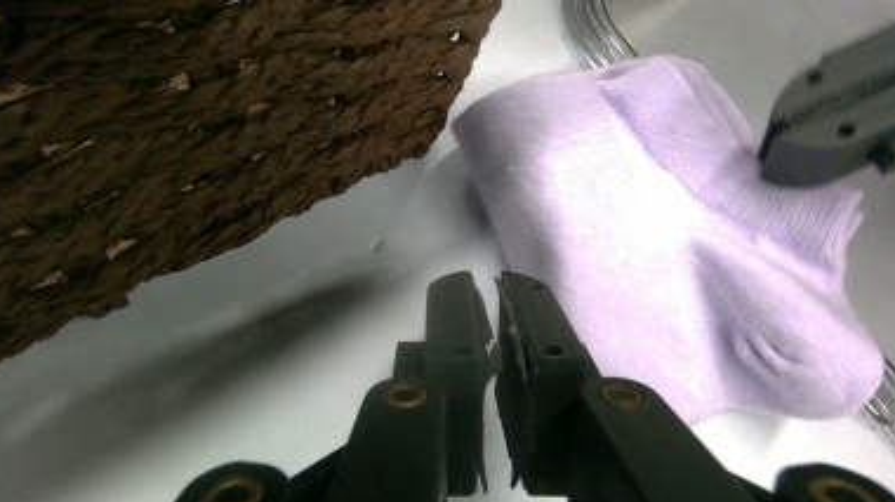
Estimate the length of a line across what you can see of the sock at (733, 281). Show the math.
Actual size ~ 9.6 cm
Edge pixels: (493, 95), (872, 390)
Apparent size = sqrt((872 - 493)**2 + (390 - 95)**2) = 480 px
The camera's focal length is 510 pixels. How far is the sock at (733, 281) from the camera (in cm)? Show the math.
Depth = focal length * actual size / apparent size = 510 * 9.6 / 480 = 10.2 cm
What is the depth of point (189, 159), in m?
0.08
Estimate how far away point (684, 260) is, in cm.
10.7
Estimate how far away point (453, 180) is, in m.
0.13
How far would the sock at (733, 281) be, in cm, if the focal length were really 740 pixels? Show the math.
Depth = focal length * actual size / apparent size = 740 * 9.6 / 480 = 14.8 cm
